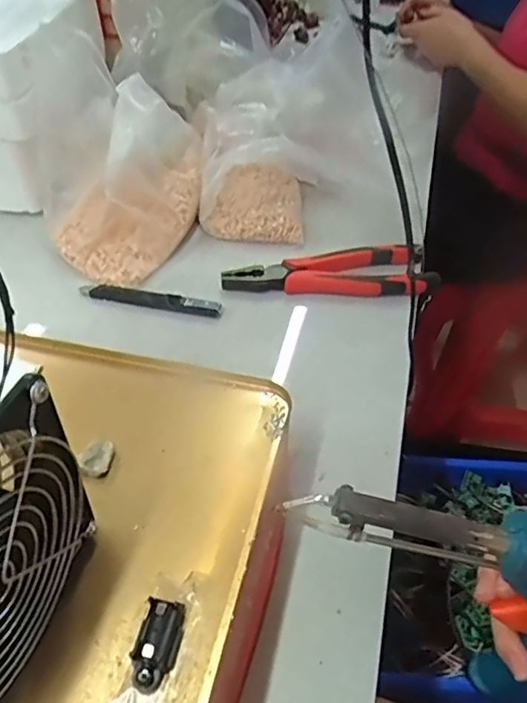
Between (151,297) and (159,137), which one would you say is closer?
(151,297)

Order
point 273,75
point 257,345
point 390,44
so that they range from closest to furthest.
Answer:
1. point 257,345
2. point 273,75
3. point 390,44

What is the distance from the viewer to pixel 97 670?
0.247m

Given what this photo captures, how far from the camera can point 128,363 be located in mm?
373

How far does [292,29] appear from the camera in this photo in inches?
40.21

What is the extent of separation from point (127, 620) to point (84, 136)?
0.483m

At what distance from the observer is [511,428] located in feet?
3.967

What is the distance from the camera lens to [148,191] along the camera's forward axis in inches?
22.27

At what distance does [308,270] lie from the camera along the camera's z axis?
52.1 centimetres

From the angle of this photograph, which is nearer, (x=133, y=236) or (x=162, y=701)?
(x=162, y=701)

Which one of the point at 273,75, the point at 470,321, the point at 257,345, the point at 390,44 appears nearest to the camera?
the point at 257,345

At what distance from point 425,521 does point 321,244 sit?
51.6 cm

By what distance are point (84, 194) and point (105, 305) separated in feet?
0.436

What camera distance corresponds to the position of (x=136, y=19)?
1.934ft

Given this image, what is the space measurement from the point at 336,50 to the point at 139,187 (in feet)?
0.797

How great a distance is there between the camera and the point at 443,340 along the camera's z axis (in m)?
1.505

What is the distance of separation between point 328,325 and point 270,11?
0.772m

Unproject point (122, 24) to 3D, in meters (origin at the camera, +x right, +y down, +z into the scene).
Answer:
(-0.152, -0.352, 0.606)

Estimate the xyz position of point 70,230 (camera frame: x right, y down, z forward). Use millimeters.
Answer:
(-191, -119, 556)

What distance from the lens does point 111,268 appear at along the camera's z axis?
0.536 m

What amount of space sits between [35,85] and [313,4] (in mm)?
780

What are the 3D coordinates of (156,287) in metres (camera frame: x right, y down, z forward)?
(-0.100, -0.060, 0.527)
